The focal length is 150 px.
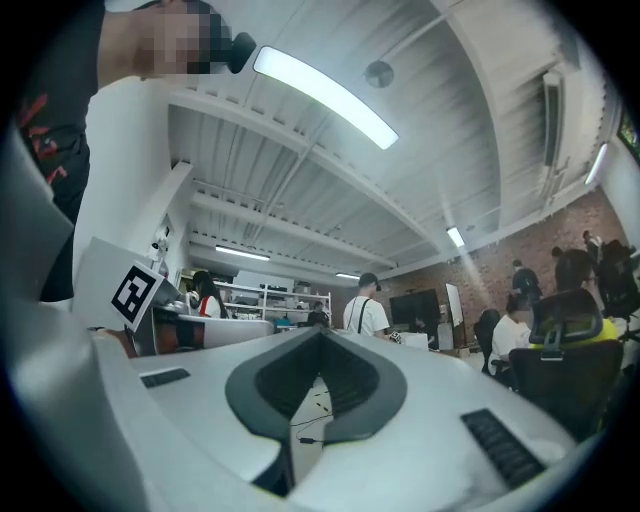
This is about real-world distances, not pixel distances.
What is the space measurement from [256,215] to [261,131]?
1.533 meters

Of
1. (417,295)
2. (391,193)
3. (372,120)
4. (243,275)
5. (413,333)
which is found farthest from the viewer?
(243,275)

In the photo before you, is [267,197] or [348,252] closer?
[267,197]

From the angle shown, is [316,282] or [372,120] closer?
[372,120]

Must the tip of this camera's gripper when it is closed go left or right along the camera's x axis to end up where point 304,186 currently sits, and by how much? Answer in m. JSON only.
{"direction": "left", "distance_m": 0.209}

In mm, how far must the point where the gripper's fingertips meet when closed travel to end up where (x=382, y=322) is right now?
1277

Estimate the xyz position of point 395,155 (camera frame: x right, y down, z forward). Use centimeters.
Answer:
(90.7, -114.1, 151.0)

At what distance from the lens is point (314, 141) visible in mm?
1234

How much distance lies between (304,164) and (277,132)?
23.04 inches

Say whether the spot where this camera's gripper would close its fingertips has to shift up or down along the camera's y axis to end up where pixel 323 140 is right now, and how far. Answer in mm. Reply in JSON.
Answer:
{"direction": "up", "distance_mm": 1246}

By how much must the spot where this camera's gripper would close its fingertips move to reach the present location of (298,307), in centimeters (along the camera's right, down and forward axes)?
(-59.7, 156.3, 398.3)

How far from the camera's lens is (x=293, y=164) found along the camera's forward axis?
1.693m

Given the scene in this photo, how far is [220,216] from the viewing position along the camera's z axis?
100.15 inches

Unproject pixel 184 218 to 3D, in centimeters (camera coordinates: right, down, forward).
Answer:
(-205.3, -48.9, 179.8)

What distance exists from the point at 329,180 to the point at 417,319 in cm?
341.8

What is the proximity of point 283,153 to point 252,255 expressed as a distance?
2198 mm

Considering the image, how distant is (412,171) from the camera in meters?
1.686

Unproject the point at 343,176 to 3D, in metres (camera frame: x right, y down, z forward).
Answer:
(0.274, -0.858, 1.619)

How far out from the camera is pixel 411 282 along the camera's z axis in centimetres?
416.6

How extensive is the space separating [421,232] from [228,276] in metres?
5.306

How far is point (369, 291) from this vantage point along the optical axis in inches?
56.08

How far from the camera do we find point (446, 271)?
132.44 inches

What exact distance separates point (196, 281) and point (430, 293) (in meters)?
4.206

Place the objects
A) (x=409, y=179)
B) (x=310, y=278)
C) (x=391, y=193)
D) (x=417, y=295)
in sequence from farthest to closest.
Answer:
(x=310, y=278) > (x=417, y=295) > (x=391, y=193) > (x=409, y=179)

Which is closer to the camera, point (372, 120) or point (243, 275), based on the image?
point (372, 120)

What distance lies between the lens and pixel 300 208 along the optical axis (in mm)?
2454

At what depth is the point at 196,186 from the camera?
1836 millimetres
